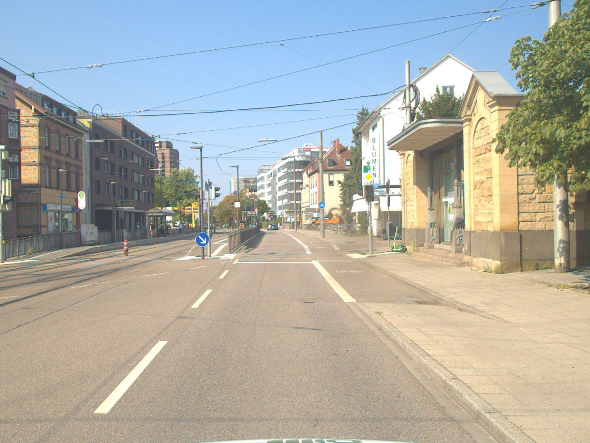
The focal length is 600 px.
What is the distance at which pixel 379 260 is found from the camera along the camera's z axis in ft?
77.4

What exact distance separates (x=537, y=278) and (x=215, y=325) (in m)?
9.05

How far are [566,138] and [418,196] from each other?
15.2 m

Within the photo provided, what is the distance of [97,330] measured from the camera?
8824mm

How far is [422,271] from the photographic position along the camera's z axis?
59.7 ft

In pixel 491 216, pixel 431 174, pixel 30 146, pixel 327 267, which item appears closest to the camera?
pixel 491 216

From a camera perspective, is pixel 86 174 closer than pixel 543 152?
No

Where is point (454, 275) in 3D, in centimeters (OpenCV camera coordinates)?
(437, 142, 1641)

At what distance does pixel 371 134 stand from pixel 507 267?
39.5m

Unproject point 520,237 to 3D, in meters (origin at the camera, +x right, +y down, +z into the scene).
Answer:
(5.76, 0.39, 15.32)

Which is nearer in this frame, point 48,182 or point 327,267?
point 327,267

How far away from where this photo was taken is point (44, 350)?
7508 mm

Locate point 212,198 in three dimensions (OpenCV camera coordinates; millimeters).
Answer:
(-3779, -1013, 27333)

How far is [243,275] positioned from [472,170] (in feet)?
25.0

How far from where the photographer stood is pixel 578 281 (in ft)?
44.5

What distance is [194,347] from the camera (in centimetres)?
744

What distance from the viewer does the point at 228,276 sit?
17.9 meters

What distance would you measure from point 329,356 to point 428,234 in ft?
55.9

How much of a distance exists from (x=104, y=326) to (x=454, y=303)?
6446 mm

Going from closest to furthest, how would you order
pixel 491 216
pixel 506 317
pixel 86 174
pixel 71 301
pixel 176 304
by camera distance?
pixel 506 317 → pixel 176 304 → pixel 71 301 → pixel 491 216 → pixel 86 174

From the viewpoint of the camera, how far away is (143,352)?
23.5 feet

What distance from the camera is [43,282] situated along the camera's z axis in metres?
17.7

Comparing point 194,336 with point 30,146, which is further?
point 30,146
